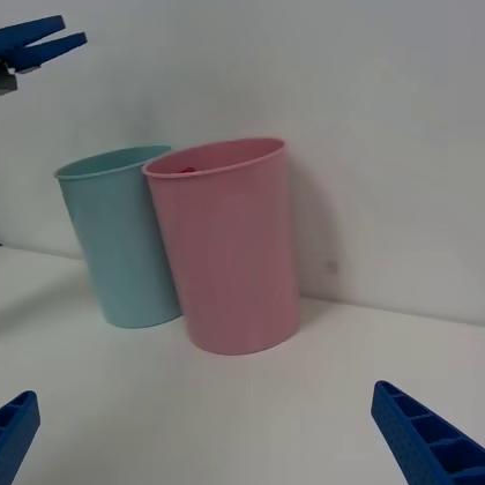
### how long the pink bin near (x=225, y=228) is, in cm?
roughly 26.7 cm

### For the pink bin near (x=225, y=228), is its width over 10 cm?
yes

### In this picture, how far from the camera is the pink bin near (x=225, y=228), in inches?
roughly 18.1 in

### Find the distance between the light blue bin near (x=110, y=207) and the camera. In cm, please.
roughly 54.9 cm

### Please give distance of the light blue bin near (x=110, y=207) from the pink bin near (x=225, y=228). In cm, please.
roughly 16.5 cm

